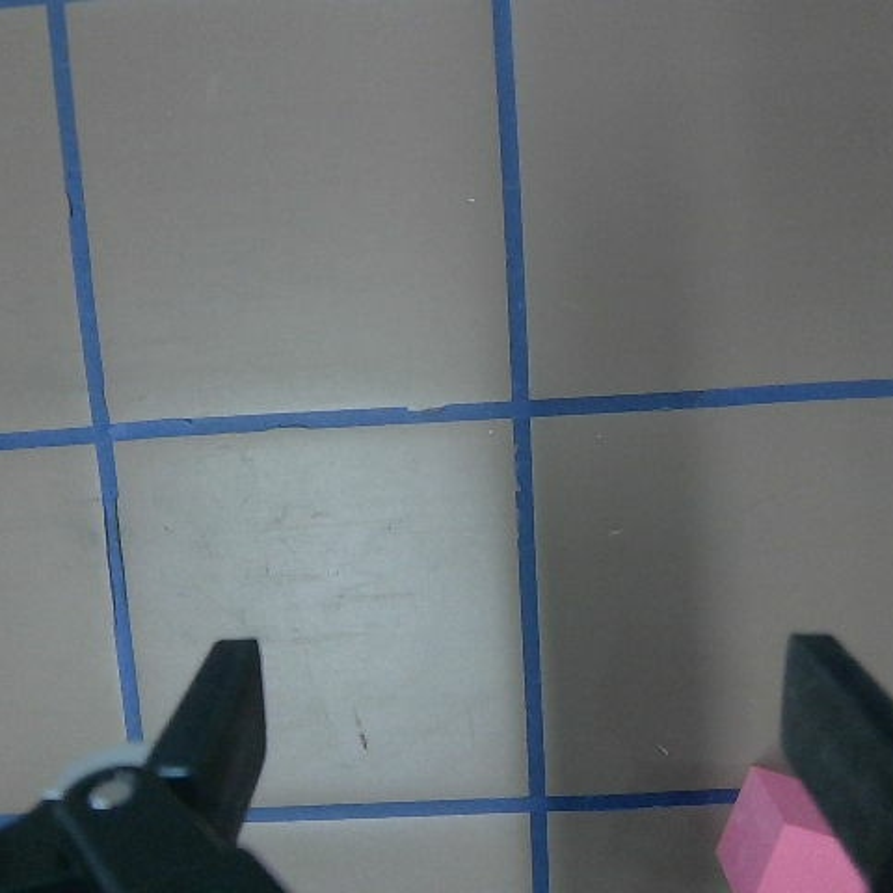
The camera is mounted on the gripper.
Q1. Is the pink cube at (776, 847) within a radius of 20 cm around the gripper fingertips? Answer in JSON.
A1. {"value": false}

